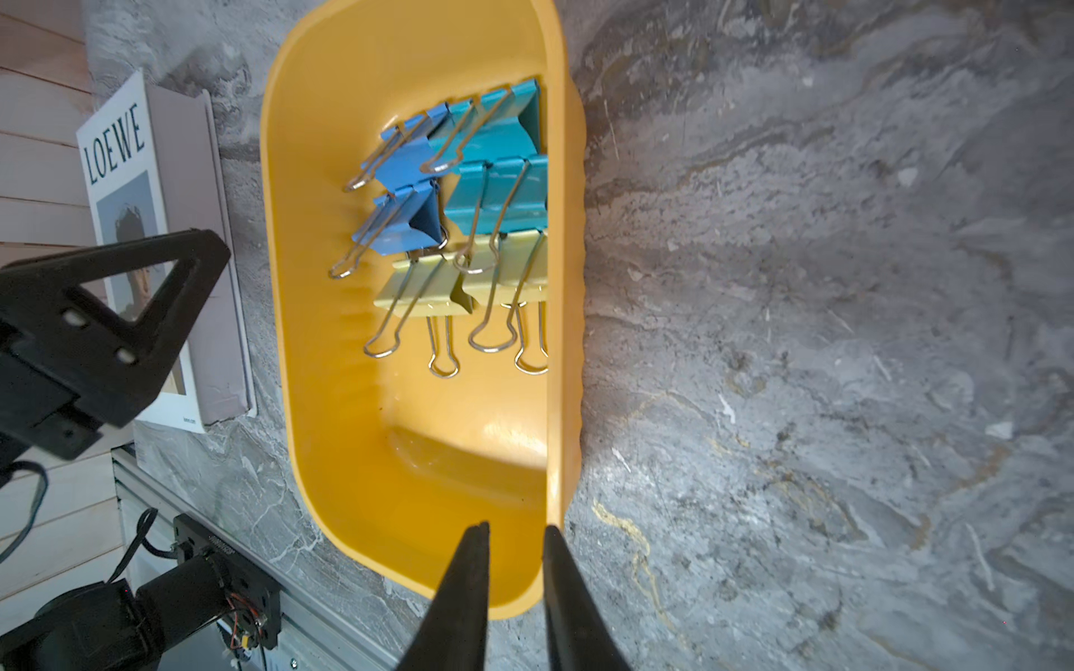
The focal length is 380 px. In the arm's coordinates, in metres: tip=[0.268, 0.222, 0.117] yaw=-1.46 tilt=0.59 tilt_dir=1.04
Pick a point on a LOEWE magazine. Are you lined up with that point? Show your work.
LOEWE magazine: pixel (174, 191)
Where the gripper would land: (619, 414)
Error right in the picture ≈ -0.346 m
Error up in the picture ≈ 0.128 m
Picture right, in the arm's axes = (cos(yaw), sin(yaw)) = (cos(-1.46), sin(-1.46)) = (0.111, -0.994)
Picture up, in the arm's axes = (-sin(yaw), cos(yaw)) = (0.994, 0.111)
Move = error right × picture right + error up × picture up = -0.346 × (0.111, -0.994) + 0.128 × (0.994, 0.111) = (0.089, 0.358) m
Target = tip + move = (0.268, 0.222) + (0.089, 0.358) = (0.357, 0.580) m
Length of the move = √(0.089² + 0.358²) = 0.369 m
Lined up (within 0.02 m)? 0.369 ≥ 0.02, so no
